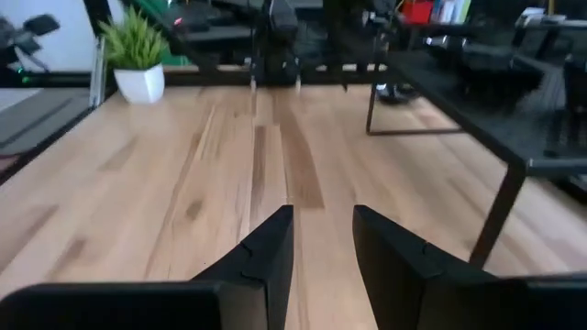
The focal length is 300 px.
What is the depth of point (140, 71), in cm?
56.0
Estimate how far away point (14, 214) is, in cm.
33.2
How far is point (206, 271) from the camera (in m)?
0.063
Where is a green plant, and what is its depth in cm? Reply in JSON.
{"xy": [135, 41], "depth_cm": 53.7}
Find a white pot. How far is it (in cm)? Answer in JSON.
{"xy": [141, 83], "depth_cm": 57.6}
